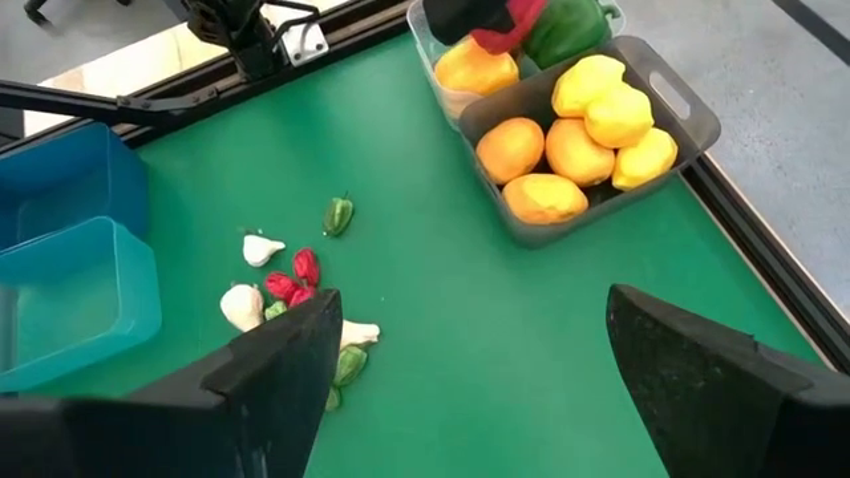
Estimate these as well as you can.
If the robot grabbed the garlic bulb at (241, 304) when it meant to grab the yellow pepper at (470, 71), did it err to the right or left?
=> left
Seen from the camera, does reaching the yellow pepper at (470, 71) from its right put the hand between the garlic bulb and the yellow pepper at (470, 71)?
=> no
